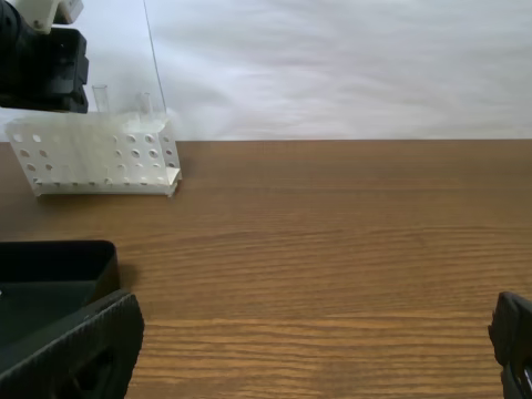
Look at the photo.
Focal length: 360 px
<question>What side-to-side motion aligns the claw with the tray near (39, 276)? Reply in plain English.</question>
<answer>Estimate: 26.8 centimeters left.</answer>
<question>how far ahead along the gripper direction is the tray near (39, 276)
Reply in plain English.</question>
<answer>It's 15.5 centimeters.</answer>
